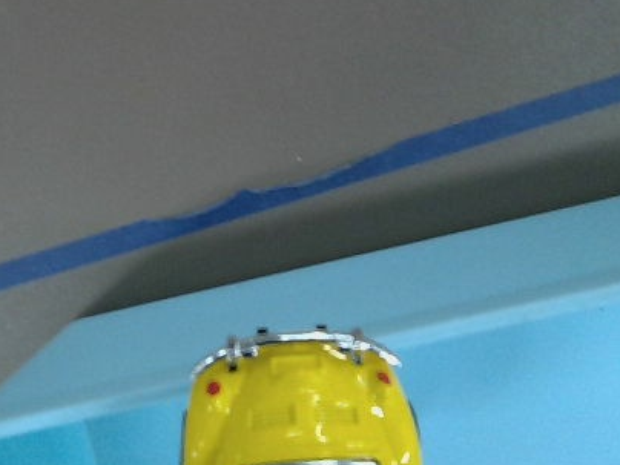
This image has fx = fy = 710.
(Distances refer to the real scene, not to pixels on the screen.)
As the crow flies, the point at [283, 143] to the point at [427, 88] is 5 cm.
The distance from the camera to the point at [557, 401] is 29 cm.
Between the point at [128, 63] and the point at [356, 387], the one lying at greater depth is the point at [128, 63].
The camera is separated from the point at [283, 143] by 26 cm.
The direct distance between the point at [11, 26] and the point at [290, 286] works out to 13 cm.
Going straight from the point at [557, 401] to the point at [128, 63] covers 21 cm.
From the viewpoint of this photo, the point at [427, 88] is 26 cm away.
